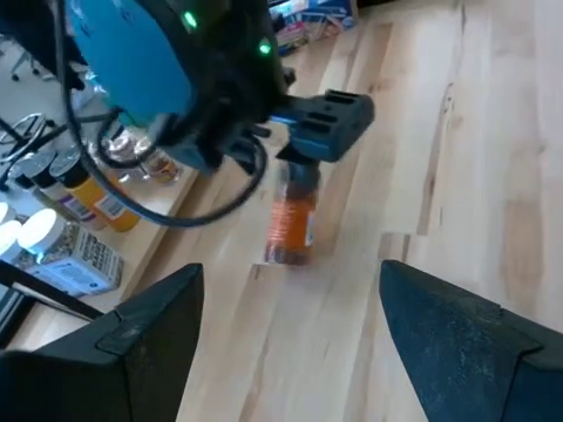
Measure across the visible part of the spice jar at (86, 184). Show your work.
True size ~ 11.8 cm
Opposite edges: (58, 155), (130, 228)
Size in the image = sqrt((130 - 58)**2 + (228 - 155)**2) = 103 px
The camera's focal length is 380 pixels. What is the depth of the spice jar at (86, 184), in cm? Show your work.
Distance from the camera = focal length * true size / size in the image = 380 * 11.8 / 103 = 43.5 cm
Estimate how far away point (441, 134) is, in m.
0.43
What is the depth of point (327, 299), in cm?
36.8
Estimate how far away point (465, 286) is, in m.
0.33
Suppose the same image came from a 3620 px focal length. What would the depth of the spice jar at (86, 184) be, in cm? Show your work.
Distance from the camera = focal length * true size / size in the image = 3620 * 11.8 / 103 = 414.7 cm
